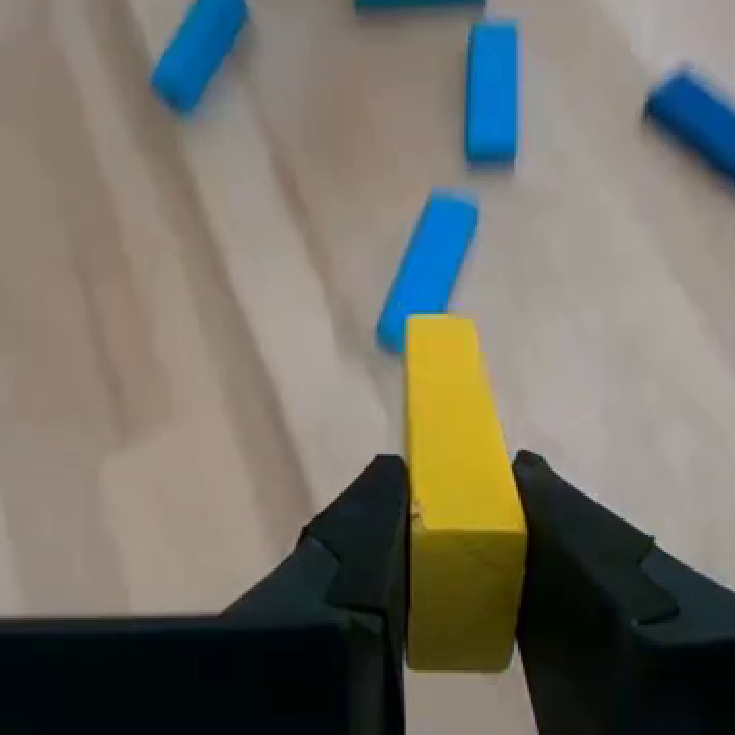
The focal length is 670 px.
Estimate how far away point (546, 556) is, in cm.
7.9
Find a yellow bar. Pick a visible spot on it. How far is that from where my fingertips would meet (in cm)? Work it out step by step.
Where the fingertips would meet: at (466, 480), depth ≈ 10.9 cm
Yellow bar: at (459, 488), depth ≈ 8.8 cm
Forward = object depth - fingertip depth = 8.8 - 10.9 = -2.1 cm
Right of the fingertips ≈ -0.3 cm
Down from the fingertips ≈ -0.2 cm
Straight-line distance = √(forward² + right² + down²) = √((-2.1)² + (-0.3)² + (-0.2)²) = 2.1 cm
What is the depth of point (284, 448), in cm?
30.7
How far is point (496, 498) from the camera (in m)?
0.087
